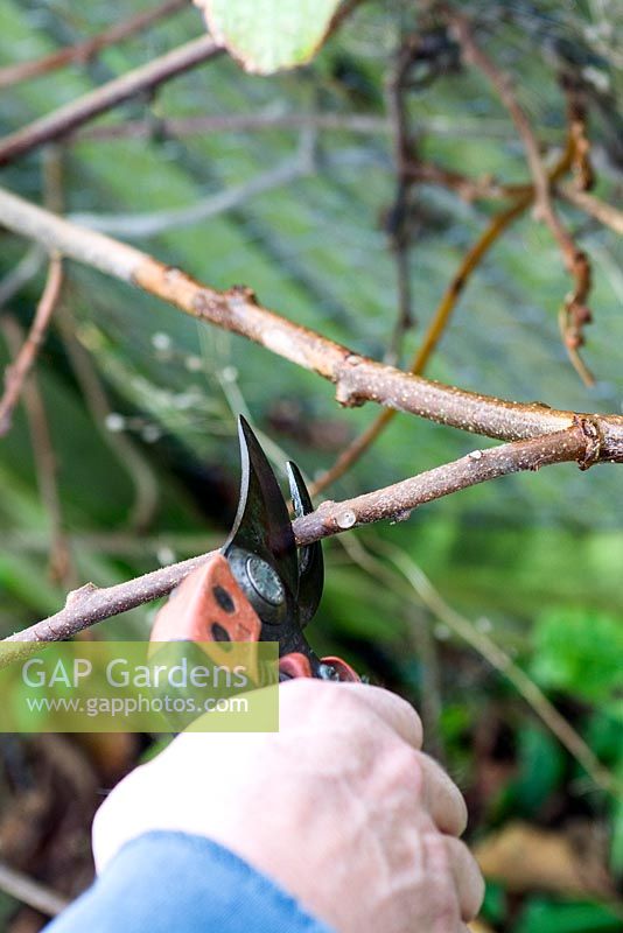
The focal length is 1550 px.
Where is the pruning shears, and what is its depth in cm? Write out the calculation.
Location: (257, 577)
Endpoints: (247, 423), (280, 678)
Apparent size = sqrt((280 - 247)^2 + (678 - 423)^2) = 257 px
True size: about 8.2 cm
Depth = focal length * true size / apparent size = 1550 * 8.2 / 257 = 49.5 cm
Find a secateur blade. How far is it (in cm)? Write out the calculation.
Location: (266, 547)
Endpoints: (240, 416), (285, 652)
Apparent size = sqrt((285 - 240)^2 + (652 - 416)^2) = 240 px
True size: about 7.7 cm
Depth = focal length * true size / apparent size = 1550 * 7.7 / 240 = 49.7 cm
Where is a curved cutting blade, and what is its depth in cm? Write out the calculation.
Location: (264, 513)
Endpoints: (240, 415), (292, 600)
Apparent size = sqrt((292 - 240)^2 + (600 - 415)^2) = 192 px
True size: about 6.2 cm
Depth = focal length * true size / apparent size = 1550 * 6.2 / 192 = 50.1 cm
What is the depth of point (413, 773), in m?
0.470
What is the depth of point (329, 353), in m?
0.562
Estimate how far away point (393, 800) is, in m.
0.462
